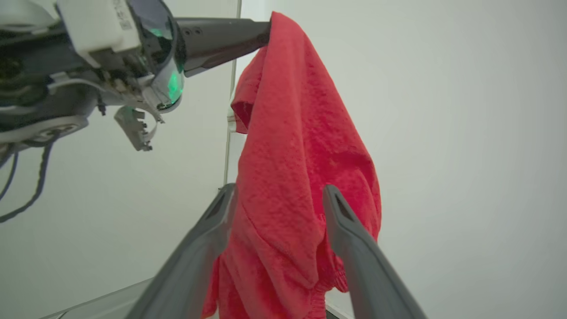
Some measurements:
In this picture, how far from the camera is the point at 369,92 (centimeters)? around 61.1 centimeters
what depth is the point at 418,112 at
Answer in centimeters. around 52.9 centimeters
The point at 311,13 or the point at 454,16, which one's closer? the point at 454,16
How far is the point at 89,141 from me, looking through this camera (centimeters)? around 50.1 centimeters
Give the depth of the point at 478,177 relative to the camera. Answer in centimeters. around 45.7 centimeters
